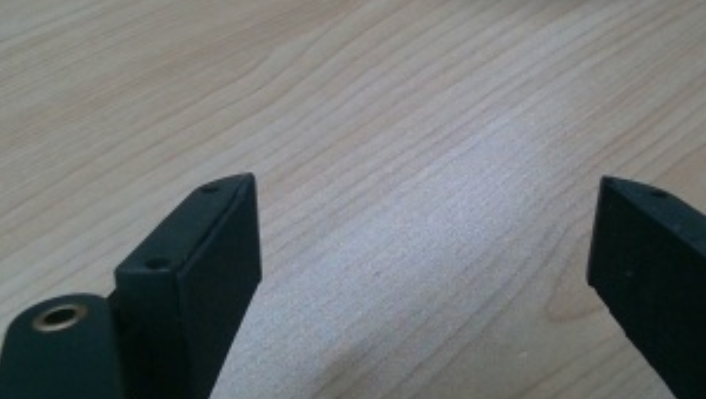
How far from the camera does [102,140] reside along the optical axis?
17.8 cm

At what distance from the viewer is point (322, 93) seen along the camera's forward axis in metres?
0.174

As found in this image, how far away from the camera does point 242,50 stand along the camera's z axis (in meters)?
0.191

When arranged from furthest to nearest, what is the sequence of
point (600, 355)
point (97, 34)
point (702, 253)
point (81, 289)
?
point (97, 34)
point (81, 289)
point (600, 355)
point (702, 253)

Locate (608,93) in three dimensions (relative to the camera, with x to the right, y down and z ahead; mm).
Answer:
(81, -34, 157)

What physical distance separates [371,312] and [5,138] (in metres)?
0.147

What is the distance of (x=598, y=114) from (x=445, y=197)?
0.056 m

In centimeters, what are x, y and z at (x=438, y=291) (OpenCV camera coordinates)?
(2.2, 2.4, 13.3)

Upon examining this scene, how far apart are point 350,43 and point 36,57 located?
0.416ft

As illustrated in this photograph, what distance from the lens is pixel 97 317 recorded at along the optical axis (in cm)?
6.6

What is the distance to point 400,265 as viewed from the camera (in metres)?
0.138

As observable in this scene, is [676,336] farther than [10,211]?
No

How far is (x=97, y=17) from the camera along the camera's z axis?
0.215 metres

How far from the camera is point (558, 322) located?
4.89 inches

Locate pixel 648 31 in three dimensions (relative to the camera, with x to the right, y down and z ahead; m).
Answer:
(0.101, -0.057, 0.167)

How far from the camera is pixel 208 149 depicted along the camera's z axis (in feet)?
0.553

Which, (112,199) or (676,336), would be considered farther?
(112,199)

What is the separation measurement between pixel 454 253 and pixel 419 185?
0.078 ft

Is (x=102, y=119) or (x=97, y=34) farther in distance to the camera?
(x=97, y=34)

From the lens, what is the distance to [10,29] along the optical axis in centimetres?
21.9

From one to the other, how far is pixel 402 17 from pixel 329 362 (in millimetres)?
126

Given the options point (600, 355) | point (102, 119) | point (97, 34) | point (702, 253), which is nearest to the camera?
point (702, 253)

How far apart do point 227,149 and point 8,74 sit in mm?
106
